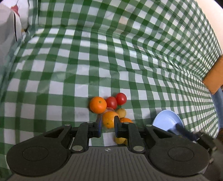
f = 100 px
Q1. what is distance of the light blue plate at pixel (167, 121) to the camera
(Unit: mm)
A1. 307 millimetres

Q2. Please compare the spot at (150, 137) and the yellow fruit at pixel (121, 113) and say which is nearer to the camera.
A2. The spot at (150, 137)

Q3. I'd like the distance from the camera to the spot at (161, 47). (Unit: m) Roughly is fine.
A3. 0.47 metres

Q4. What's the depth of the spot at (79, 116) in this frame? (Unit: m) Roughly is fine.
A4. 0.22 metres

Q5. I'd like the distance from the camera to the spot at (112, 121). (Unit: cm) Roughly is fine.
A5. 21 centimetres

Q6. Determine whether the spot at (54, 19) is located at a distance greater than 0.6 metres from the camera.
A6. No

